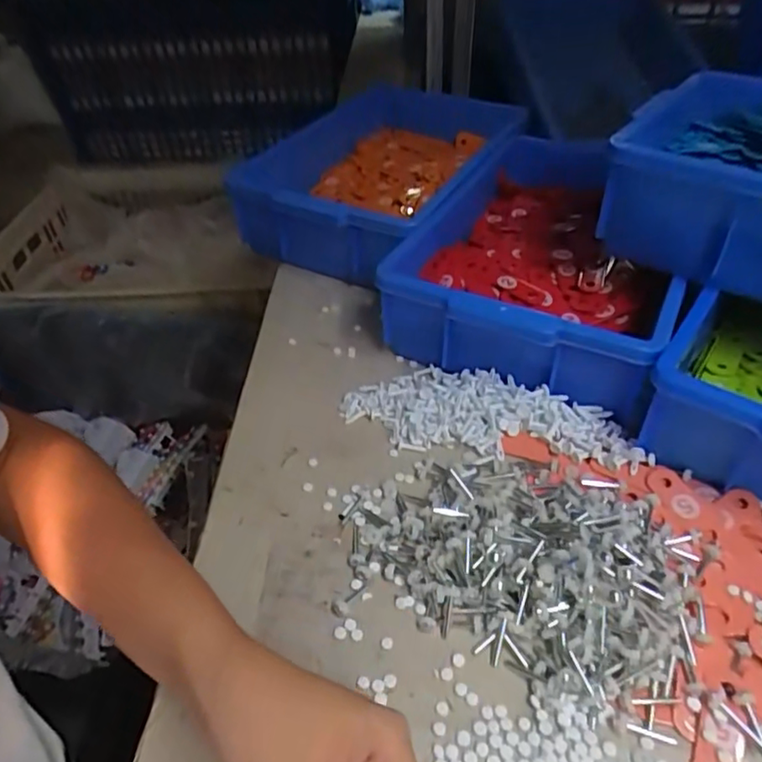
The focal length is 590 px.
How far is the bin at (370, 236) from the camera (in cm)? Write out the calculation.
Opposite edges: (241, 238), (525, 111)
Real span ≈ 38.9 cm
Span in the image = √((525 − 241)² + (238 − 111)²) = 311 px
Depth = focal length × real span ÷ span in the image = 590 × 38.9 ÷ 311 = 73.8 cm
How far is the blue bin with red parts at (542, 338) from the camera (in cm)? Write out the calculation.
Opposite edges: (392, 252), (669, 342)
Real span ≈ 29.2 cm
Span in the image = √((669 − 392)² + (342 − 252)²) = 291 px
Depth = focal length × real span ÷ span in the image = 590 × 29.2 ÷ 291 = 59.2 cm
